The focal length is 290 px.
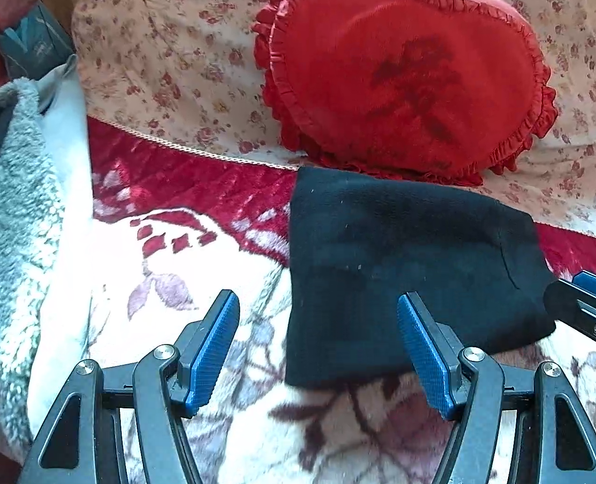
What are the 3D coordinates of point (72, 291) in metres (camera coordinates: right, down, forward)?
(-0.228, 0.052, 0.223)

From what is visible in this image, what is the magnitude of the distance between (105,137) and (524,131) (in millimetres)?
591

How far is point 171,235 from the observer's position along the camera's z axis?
11.02 inches

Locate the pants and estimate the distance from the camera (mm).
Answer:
(406, 277), 179 mm

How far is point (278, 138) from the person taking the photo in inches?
17.46

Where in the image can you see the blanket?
(368,460)

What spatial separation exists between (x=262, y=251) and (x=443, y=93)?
265 millimetres

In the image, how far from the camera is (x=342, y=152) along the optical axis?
357 mm

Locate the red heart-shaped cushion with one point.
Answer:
[406,75]

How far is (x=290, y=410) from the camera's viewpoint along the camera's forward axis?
0.566ft

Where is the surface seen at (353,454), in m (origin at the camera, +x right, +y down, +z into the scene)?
(0.034, 0.142, 0.152)

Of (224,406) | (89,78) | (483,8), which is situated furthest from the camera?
(89,78)

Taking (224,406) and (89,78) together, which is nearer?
(224,406)

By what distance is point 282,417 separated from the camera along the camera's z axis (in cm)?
17.0

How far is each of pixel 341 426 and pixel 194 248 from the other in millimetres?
199

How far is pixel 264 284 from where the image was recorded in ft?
0.74

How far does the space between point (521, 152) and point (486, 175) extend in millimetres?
83

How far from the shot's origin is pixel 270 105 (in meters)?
0.38

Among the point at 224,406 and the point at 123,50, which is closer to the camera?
the point at 224,406

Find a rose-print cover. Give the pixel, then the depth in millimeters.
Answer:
[171, 37], 387 millimeters

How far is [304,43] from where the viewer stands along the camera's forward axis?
0.898ft
